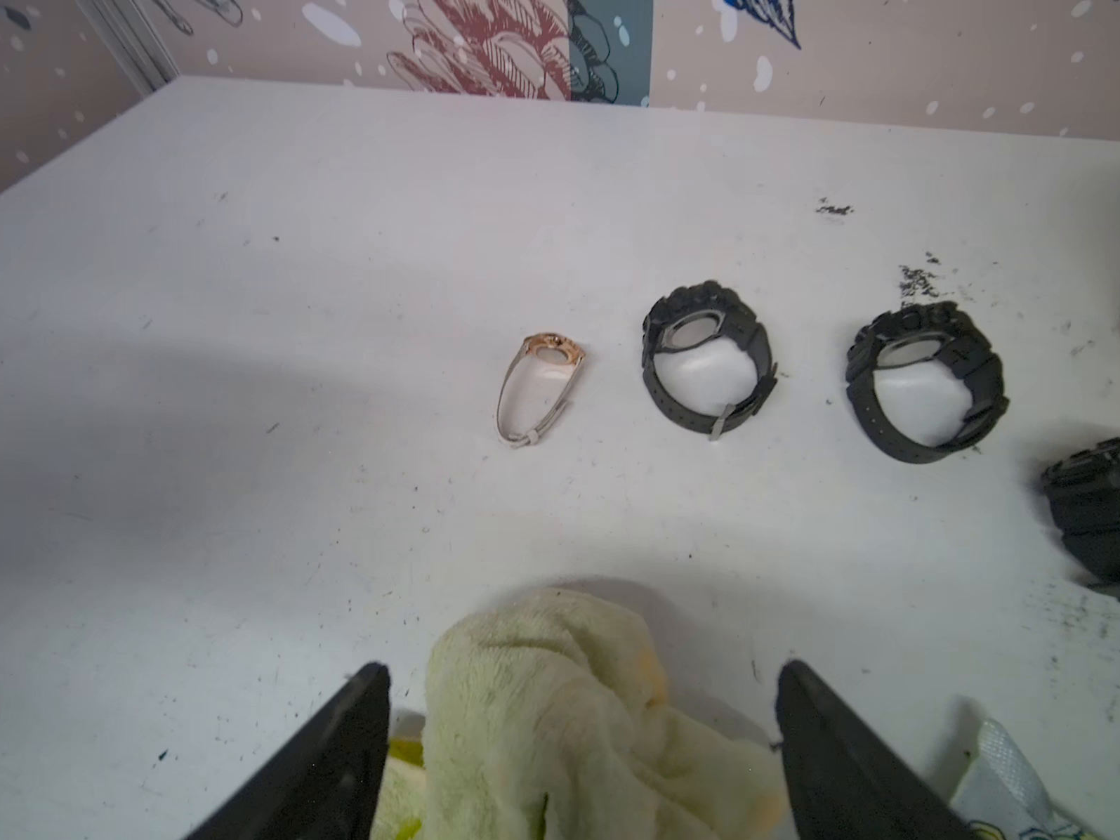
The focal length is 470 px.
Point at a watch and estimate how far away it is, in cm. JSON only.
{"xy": [927, 331], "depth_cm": 25.2}
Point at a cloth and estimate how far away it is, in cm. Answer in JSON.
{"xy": [562, 753], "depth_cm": 12.8}
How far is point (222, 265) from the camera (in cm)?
38.3
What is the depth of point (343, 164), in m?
0.46
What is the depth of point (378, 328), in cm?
33.5
